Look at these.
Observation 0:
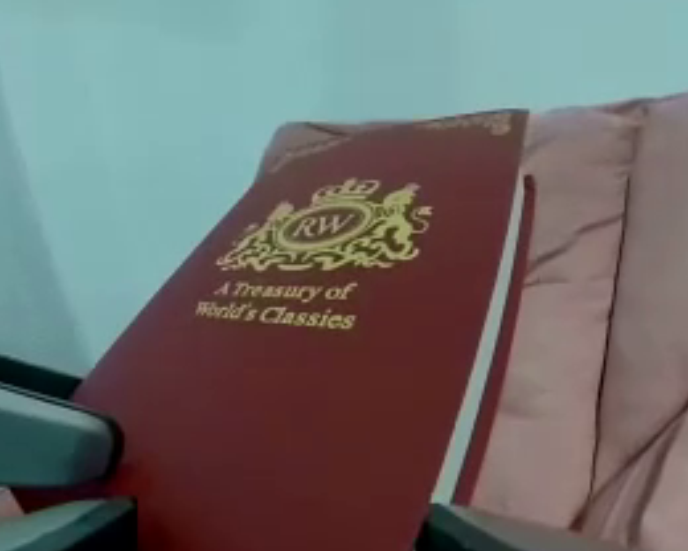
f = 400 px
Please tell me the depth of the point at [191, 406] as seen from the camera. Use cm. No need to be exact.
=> 11cm
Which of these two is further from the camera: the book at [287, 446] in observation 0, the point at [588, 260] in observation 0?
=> The point at [588, 260] in observation 0
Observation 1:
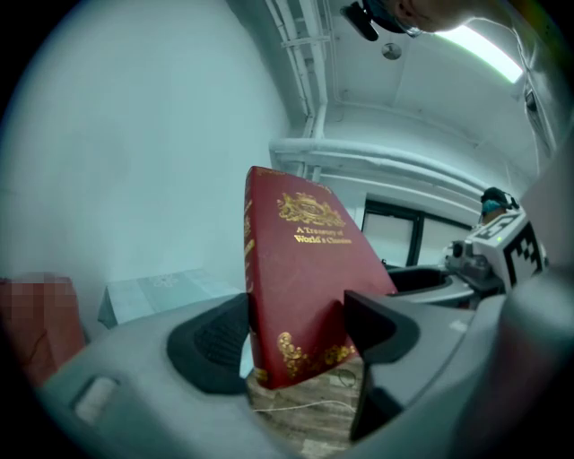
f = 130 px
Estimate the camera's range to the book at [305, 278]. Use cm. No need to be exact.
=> 10cm
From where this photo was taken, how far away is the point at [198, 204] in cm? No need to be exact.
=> 78cm
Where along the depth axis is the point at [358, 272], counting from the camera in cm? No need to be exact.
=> 12cm
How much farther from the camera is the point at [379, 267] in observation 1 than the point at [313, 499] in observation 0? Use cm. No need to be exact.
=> 5cm
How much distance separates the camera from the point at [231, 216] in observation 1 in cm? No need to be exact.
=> 111cm
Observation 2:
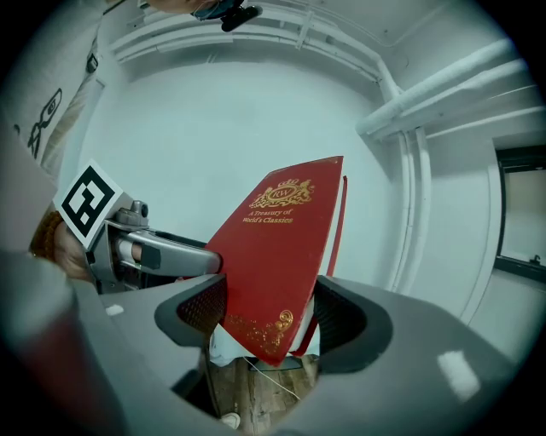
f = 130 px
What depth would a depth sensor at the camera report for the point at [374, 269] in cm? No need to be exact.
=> 121cm
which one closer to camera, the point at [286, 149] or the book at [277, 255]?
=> The book at [277, 255]
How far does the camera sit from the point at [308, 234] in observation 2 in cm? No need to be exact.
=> 10cm
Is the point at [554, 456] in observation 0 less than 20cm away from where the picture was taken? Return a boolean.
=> False
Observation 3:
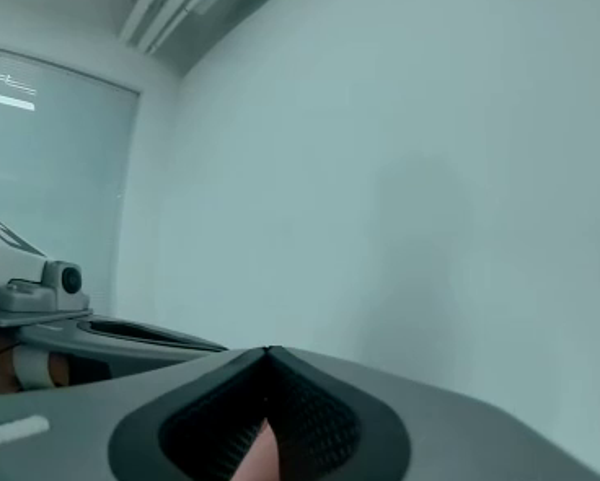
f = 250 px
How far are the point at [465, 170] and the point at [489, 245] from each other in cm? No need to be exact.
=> 19cm
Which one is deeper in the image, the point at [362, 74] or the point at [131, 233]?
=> The point at [131, 233]
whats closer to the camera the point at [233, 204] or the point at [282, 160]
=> The point at [282, 160]
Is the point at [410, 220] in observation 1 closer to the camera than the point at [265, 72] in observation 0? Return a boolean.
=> False
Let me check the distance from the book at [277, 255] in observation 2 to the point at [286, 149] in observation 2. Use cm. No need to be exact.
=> 105cm
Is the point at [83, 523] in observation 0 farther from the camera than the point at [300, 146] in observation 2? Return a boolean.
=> False
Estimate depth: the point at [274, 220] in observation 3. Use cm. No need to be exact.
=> 92cm
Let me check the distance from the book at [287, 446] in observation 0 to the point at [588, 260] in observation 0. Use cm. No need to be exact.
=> 46cm
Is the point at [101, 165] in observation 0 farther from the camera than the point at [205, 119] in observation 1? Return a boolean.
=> True
